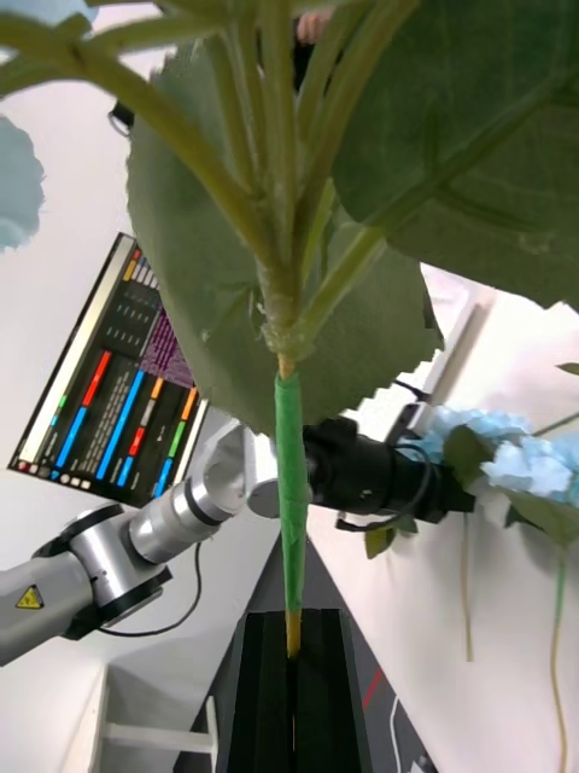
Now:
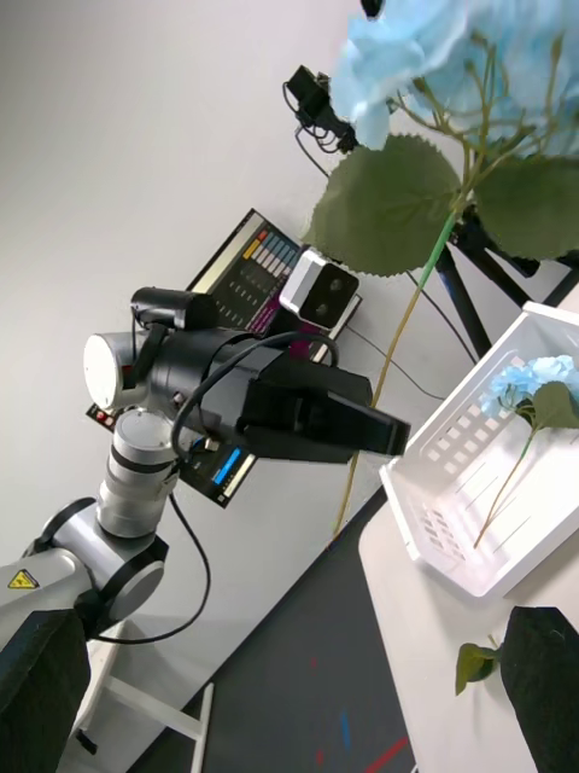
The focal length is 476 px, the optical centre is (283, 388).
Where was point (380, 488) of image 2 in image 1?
hidden
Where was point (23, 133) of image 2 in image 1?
out of view
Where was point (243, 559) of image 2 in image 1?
[206, 566]
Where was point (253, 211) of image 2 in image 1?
[122, 235]
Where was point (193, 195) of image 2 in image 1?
[58, 232]
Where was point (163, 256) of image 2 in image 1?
[44, 298]
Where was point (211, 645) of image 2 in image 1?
[200, 659]
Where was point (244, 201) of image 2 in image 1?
[110, 227]
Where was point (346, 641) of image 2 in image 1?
[319, 603]
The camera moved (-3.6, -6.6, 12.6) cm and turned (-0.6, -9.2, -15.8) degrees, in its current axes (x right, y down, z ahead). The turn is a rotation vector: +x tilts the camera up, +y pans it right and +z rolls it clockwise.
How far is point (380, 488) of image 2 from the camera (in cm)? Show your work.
Match in image 1: hidden, so can't triangulate
Depth by eye ≈ 256.8 cm
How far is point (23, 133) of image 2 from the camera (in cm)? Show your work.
Match in image 1: out of view, so can't triangulate
Depth by eye ≈ 200.6 cm
